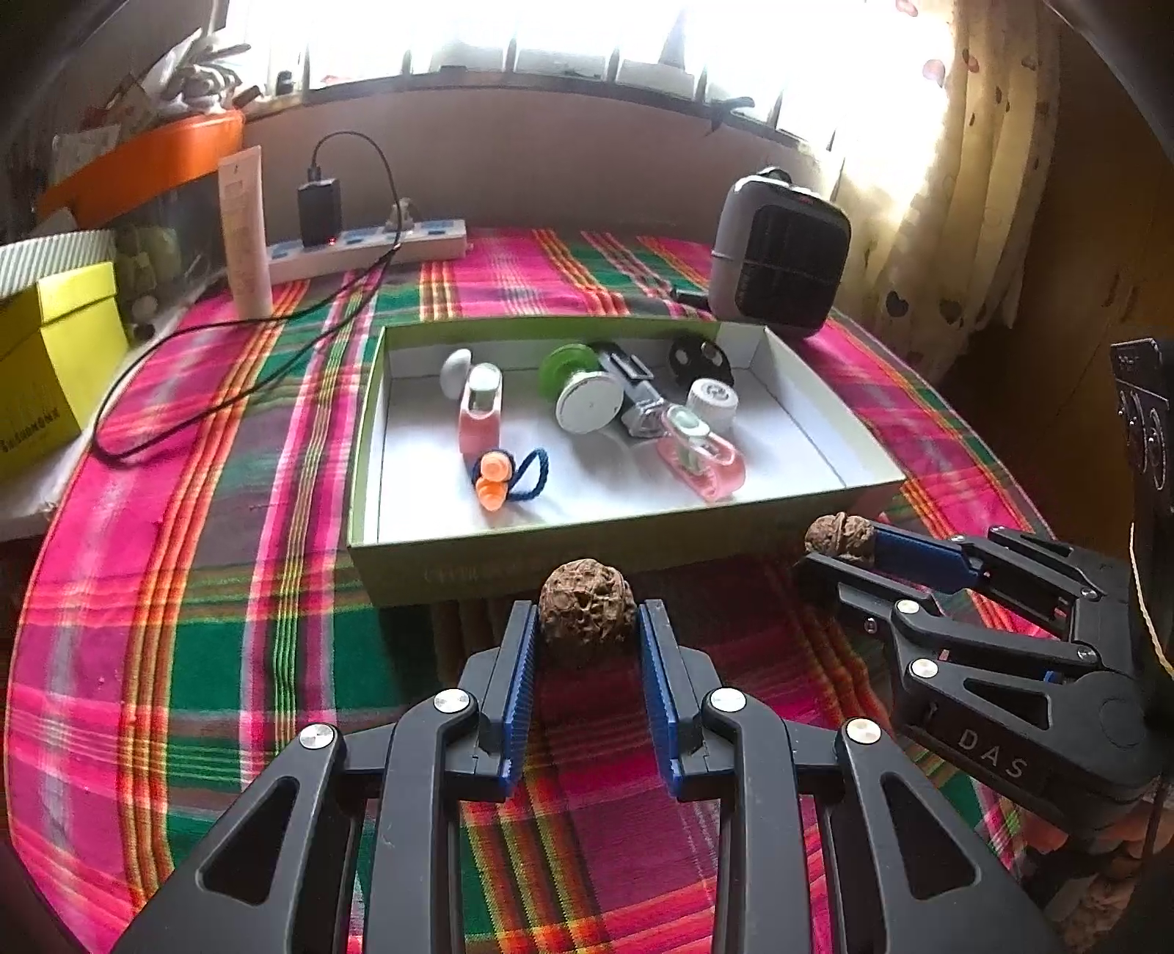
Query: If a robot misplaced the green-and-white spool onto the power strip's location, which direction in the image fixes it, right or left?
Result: right
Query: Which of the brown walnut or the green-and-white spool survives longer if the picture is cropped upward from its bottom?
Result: the green-and-white spool
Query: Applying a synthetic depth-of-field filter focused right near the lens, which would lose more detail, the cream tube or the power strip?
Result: the power strip
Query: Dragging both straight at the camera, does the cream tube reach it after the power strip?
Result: no
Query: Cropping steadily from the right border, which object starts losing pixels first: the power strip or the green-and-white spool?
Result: the green-and-white spool
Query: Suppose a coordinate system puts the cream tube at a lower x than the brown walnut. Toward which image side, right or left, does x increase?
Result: right
